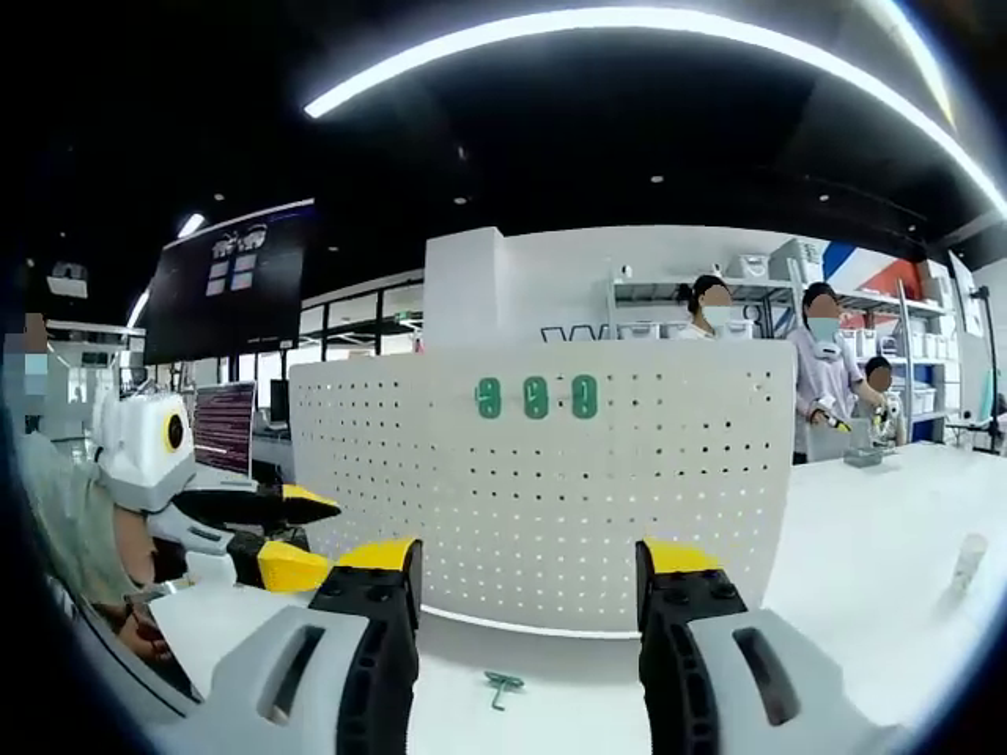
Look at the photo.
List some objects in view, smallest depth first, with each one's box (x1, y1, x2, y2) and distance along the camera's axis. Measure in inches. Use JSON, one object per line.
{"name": "green plastic holder", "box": [571, 374, 598, 420], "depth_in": 13.3}
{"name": "green plastic holder", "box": [522, 376, 549, 420], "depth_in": 13.8}
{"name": "white pegboard", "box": [291, 341, 795, 632], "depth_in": 14.0}
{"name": "green plastic holder", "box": [475, 378, 502, 418], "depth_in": 14.3}
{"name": "white storage bin", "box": [722, 321, 754, 340], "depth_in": 77.0}
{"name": "white storage bin", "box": [727, 255, 769, 280], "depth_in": 79.5}
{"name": "white storage bin", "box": [617, 322, 661, 340], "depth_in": 83.3}
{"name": "metal shelving unit", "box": [607, 260, 957, 431], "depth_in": 84.8}
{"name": "black monitor", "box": [269, 379, 290, 423], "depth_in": 91.7}

